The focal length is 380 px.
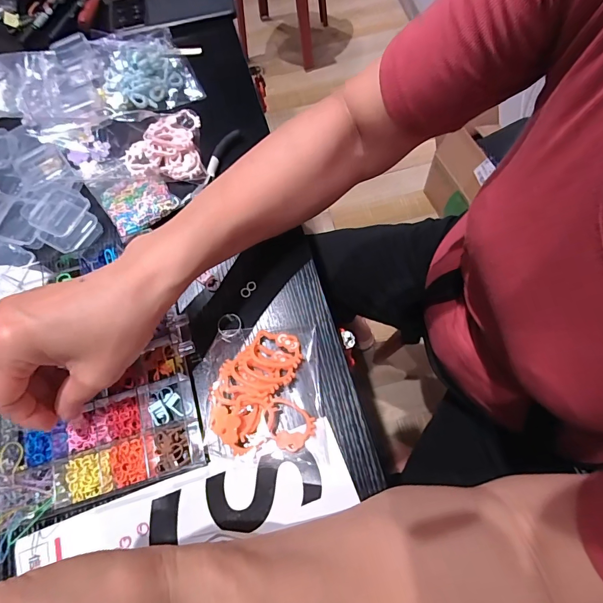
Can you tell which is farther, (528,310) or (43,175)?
(43,175)

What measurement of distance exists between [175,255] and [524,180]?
0.809 feet

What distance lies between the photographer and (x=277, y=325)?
322 millimetres

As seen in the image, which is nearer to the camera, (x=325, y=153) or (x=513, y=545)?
(x=513, y=545)

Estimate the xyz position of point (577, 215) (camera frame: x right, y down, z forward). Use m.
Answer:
(0.166, -0.052, 0.229)

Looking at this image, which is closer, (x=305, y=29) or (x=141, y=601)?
(x=141, y=601)

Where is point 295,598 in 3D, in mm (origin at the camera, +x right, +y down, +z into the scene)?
(-3, 133, 169)

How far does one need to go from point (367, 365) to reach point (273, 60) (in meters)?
1.208

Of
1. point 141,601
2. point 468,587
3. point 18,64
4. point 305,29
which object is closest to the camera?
point 141,601

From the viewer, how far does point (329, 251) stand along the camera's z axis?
0.639 meters

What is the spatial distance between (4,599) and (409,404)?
0.989 m

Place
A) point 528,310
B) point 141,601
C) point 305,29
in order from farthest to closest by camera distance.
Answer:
point 305,29
point 528,310
point 141,601

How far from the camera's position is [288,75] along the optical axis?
55.49 inches

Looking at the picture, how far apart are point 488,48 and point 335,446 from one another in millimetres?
285

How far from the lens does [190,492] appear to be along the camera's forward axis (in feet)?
0.915

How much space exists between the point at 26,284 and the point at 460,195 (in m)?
1.035

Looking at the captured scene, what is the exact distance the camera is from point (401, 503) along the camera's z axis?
24.6 centimetres

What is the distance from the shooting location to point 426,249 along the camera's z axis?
59.2 cm

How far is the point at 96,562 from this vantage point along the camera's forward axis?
0.147m

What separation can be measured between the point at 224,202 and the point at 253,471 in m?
0.199

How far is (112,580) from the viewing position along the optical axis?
141 millimetres

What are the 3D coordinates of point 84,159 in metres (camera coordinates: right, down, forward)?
(-0.229, -0.150, 0.396)

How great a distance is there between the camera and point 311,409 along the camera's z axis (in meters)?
0.299
